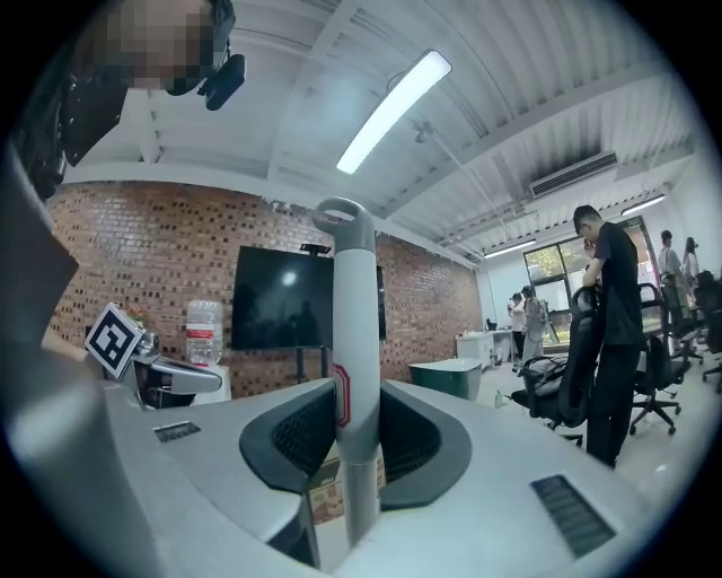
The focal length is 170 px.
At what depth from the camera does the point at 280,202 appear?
1.76 metres

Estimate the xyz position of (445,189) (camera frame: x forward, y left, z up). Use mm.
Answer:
(2244, -1302, 1488)

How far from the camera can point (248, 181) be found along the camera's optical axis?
5.191ft

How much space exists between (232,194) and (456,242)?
3858 mm

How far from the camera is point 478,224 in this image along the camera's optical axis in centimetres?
288.7

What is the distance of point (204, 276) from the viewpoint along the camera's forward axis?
4.027 feet

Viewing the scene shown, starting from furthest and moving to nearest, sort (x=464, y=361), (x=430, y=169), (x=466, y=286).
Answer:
(x=466, y=286), (x=464, y=361), (x=430, y=169)

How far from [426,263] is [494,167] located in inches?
76.44

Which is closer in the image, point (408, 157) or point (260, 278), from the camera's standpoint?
point (260, 278)

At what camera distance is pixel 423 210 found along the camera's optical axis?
9.082 feet

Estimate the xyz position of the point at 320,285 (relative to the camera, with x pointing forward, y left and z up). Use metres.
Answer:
(1.407, 0.324, 0.013)

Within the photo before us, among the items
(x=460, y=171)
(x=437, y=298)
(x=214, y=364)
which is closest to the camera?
(x=214, y=364)

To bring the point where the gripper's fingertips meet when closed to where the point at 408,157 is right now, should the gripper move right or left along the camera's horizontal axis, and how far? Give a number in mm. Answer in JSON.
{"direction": "right", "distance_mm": 605}

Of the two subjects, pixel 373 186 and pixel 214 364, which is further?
pixel 373 186

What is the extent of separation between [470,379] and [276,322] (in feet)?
7.09

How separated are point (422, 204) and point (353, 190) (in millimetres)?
1182

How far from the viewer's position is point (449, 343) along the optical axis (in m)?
3.10

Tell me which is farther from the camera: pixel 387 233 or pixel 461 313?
pixel 461 313

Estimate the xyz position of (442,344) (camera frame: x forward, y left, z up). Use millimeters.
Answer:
(2943, -1565, -1100)

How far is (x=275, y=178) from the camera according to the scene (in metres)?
1.72

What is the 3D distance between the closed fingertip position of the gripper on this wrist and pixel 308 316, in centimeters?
127.2

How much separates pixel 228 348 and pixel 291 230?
1.34m

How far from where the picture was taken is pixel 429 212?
2.83 m

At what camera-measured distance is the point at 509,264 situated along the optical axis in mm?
3811

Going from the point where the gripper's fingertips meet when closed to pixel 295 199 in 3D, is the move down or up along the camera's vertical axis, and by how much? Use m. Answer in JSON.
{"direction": "up", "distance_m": 1.113}

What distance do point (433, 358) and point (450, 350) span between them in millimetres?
641

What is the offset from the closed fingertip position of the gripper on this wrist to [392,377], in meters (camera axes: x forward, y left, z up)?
(2.048, -0.449, -1.193)
